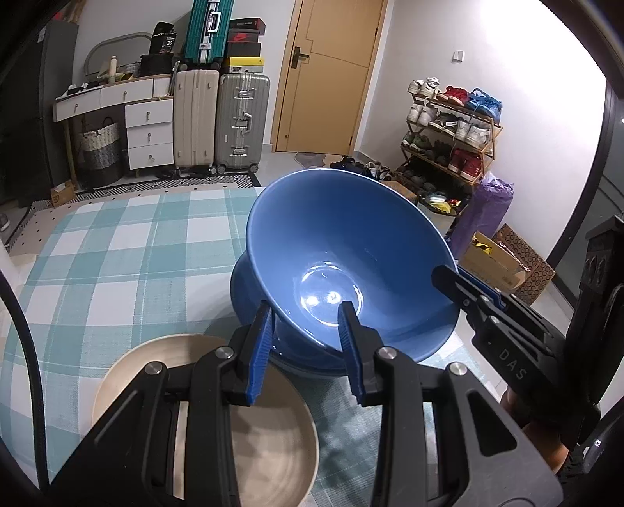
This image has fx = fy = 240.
Prompt: Quick one: depth of the large blue bowl at <343, 250> (m)?
Response: 0.250

Prompt: What is the distance between the camera and the beige plate at <273, 435> (m)?
Response: 0.196

Prompt: Which one is closer to the lens, the table at <116, 250> or the door at <324, 78>, in this image?
Response: table

Prompt: Measure the straight-line distance from the shoe rack at <449, 125> to the door at <324, 78>. Use m.
Response: 1.642

Prompt: The shoe rack at <449, 125> closer than 2 m to the lens? True or false?
Response: true

